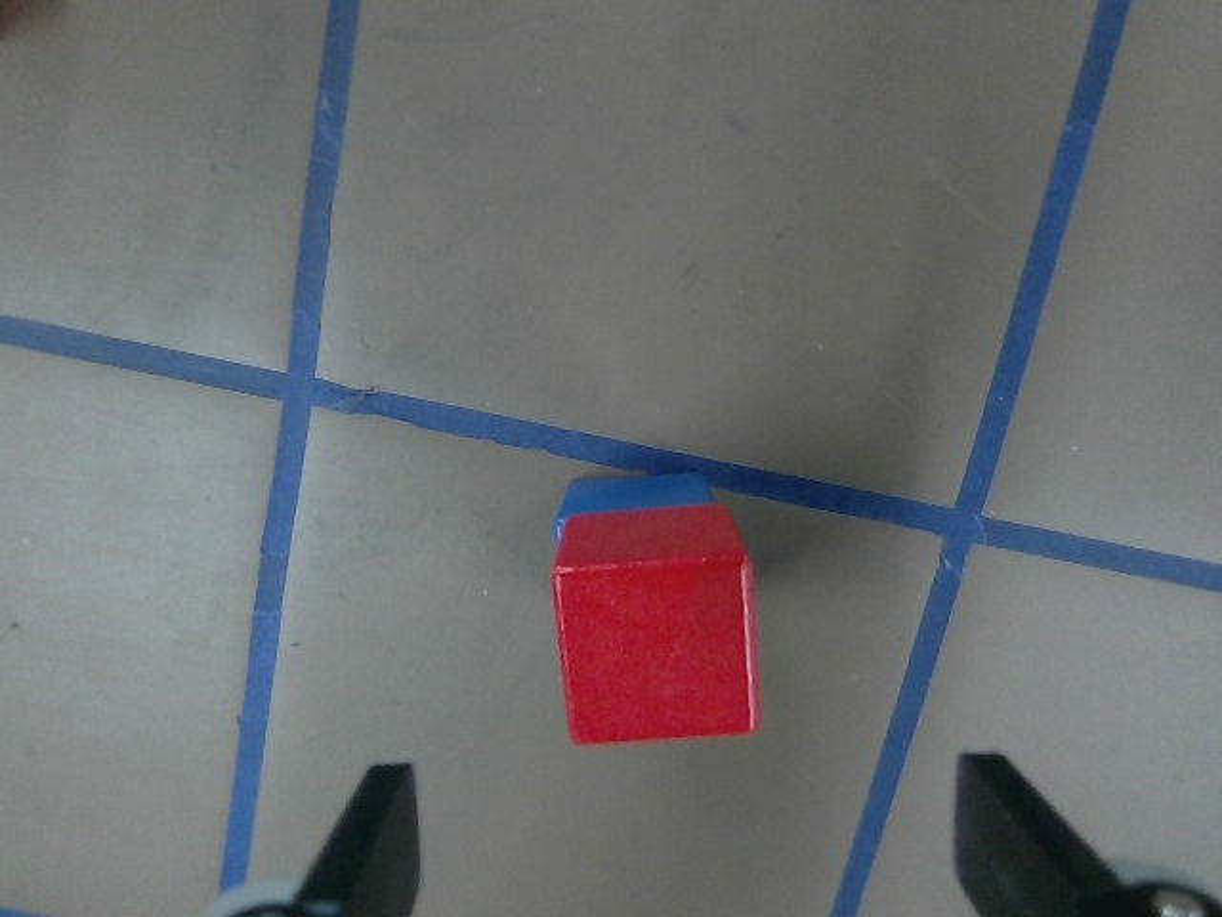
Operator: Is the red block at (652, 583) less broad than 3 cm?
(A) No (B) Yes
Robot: (A)
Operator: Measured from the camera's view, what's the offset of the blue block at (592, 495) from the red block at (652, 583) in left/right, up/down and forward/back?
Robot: Left 1.6 cm, then up 1.9 cm, then forward 7.2 cm
